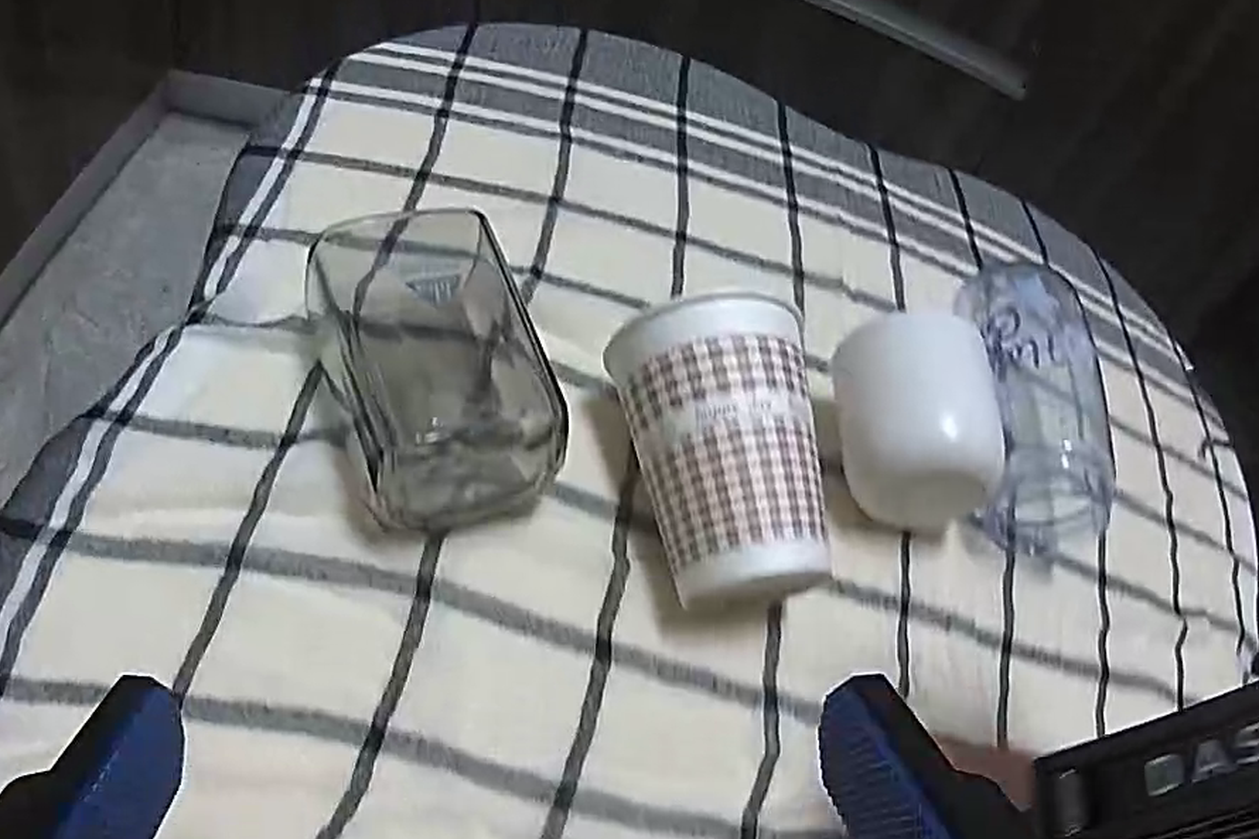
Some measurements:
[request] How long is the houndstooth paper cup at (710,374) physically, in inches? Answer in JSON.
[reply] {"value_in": 4}
